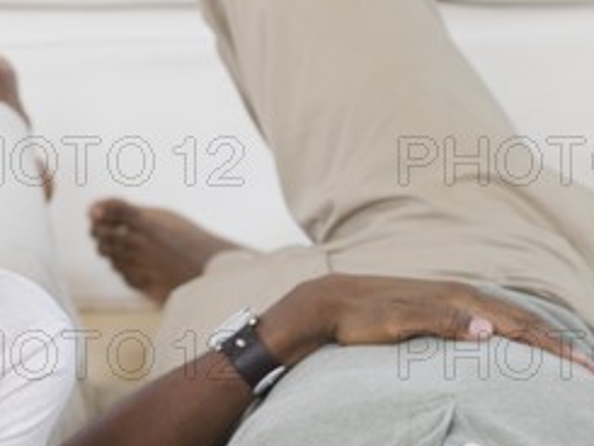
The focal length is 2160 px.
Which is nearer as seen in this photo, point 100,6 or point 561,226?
point 561,226

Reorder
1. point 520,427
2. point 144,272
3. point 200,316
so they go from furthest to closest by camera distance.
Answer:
1. point 144,272
2. point 200,316
3. point 520,427

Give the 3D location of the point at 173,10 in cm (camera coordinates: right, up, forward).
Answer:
(-16, 28, 281)

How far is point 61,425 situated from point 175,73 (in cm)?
82

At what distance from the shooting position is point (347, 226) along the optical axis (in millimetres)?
2214

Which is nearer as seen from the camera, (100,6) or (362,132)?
(362,132)

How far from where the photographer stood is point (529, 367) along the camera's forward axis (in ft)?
5.96

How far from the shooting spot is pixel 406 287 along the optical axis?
6.37ft

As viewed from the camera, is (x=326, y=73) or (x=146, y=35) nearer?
(x=326, y=73)

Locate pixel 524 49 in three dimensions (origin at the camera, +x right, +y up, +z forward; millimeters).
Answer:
(290, 221, 2795)

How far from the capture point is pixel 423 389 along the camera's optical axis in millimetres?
1761

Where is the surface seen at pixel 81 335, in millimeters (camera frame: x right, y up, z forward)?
(-216, -113, 2158)

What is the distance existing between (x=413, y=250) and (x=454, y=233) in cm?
5

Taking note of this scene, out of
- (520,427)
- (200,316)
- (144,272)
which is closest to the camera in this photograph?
(520,427)

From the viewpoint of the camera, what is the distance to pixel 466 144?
2.19m

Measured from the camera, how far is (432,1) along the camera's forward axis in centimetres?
239

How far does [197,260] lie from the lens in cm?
257

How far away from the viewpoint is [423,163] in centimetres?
218

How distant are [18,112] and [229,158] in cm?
33

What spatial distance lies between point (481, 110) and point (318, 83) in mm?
168

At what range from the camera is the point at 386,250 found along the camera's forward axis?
2.11 m

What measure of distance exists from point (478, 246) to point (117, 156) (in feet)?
2.55

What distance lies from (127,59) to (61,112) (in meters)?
0.11
